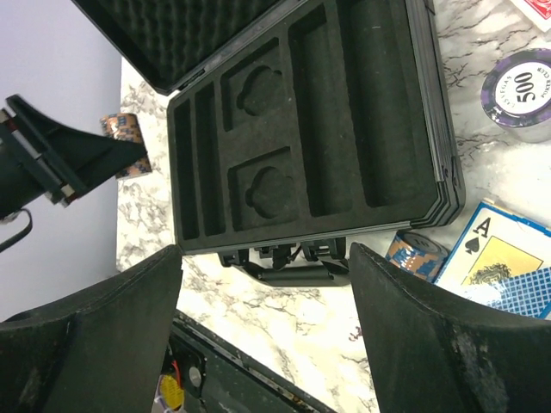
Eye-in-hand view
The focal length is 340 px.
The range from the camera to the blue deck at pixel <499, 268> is 22 cm.
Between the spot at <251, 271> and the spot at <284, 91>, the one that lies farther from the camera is the spot at <251, 271>.
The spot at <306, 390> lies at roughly 37 cm from the camera.
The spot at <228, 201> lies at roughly 36 cm from the camera.
